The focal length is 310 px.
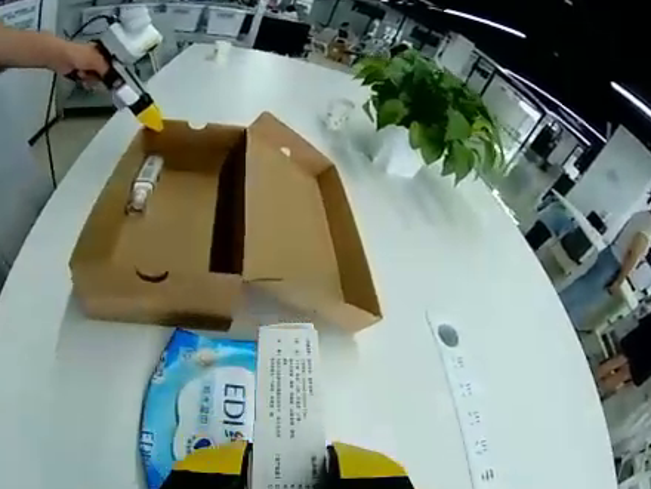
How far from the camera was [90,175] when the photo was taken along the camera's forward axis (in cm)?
38.7

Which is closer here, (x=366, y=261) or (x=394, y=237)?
(x=366, y=261)

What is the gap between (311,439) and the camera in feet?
0.321

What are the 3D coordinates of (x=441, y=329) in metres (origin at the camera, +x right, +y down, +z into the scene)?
(0.175, 0.120, 0.431)

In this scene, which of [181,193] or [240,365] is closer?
[240,365]

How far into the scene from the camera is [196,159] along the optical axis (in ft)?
1.481

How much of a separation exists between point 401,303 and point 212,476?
1.295 ft

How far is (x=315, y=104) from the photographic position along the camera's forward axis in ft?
3.082

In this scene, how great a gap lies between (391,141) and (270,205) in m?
0.440

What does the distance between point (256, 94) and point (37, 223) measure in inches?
28.04

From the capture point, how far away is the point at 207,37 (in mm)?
1774

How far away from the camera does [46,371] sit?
0.615ft

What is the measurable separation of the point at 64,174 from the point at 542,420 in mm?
2263

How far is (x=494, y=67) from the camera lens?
484.1 centimetres

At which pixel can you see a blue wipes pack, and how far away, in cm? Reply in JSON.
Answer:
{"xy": [201, 412], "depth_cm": 20.5}

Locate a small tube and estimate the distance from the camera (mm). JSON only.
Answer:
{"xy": [144, 184], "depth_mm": 370}

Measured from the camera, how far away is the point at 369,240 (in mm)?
509

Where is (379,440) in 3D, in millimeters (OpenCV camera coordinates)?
(62, 201, 277)

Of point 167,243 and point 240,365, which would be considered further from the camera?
point 167,243
